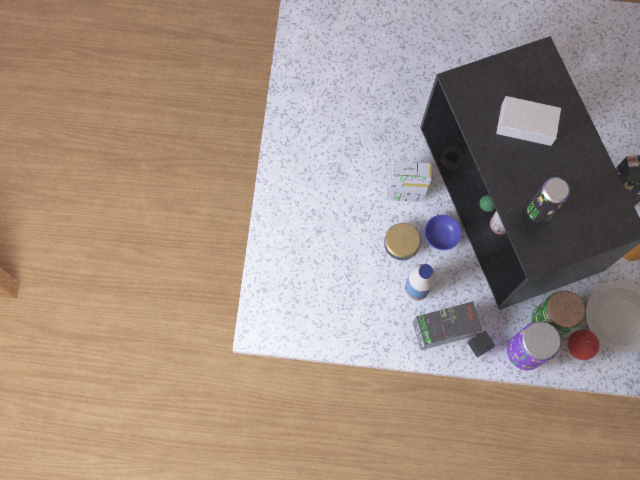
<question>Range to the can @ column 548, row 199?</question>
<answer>About 1.75 meters.</answer>
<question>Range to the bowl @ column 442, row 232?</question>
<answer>About 2.17 meters.</answer>
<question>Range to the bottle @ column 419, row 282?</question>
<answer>About 1.99 meters.</answer>
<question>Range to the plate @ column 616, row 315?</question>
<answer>About 2.12 meters.</answer>
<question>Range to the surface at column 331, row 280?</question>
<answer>About 2.13 meters.</answer>
